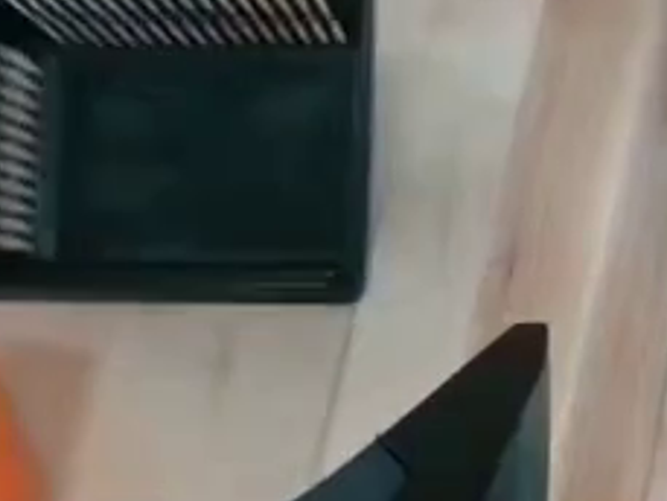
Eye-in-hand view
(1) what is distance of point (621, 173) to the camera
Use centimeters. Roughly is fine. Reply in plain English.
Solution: About 36 centimeters.
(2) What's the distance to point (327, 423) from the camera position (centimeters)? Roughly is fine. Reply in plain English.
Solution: I'd estimate 38 centimeters.
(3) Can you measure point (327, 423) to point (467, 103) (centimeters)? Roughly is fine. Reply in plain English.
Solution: ~14 centimeters
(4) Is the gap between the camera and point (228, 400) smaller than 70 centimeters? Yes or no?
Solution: Yes
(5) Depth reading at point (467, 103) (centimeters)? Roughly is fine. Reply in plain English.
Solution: That's 37 centimeters.
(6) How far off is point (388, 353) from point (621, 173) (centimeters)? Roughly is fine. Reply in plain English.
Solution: Approximately 12 centimeters.
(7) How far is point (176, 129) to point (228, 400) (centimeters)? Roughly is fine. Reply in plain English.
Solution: I get 11 centimeters.
